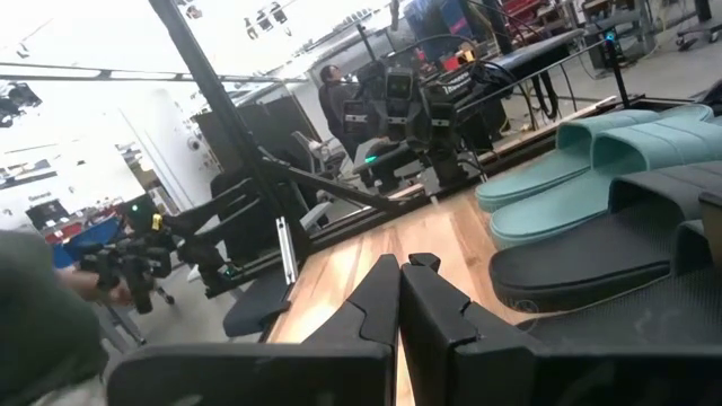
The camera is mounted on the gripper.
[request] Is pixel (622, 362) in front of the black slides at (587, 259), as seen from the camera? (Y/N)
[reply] Y
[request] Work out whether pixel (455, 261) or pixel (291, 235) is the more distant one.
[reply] pixel (291, 235)
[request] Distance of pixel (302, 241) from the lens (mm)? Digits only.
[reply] 810
